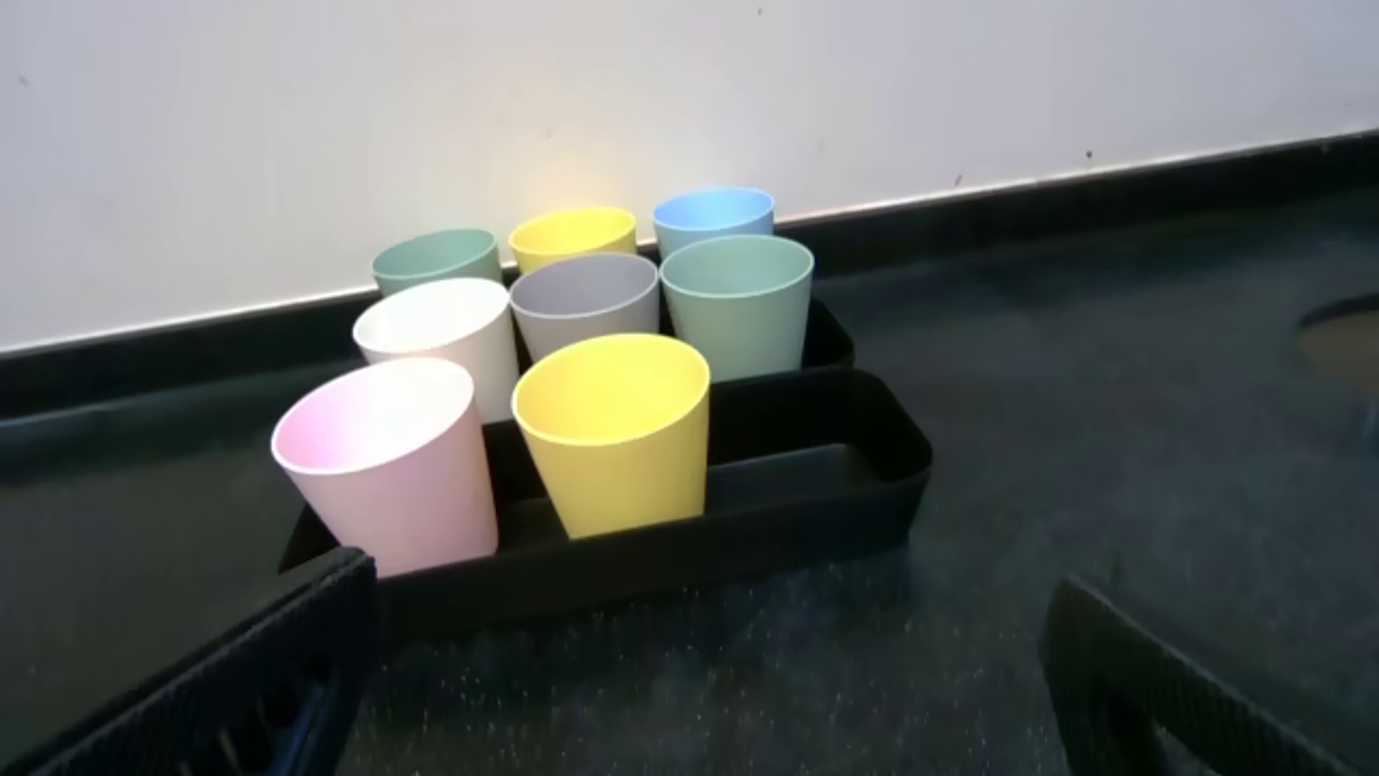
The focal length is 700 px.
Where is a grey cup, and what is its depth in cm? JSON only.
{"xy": [567, 287], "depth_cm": 40.4}
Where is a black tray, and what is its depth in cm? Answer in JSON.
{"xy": [822, 453], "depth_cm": 36.3}
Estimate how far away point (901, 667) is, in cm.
25.4
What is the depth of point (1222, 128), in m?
0.53
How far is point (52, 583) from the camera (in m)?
0.35
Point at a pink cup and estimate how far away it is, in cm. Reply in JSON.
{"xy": [399, 494], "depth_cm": 25.7}
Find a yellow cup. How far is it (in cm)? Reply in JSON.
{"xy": [610, 397], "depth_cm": 32.4}
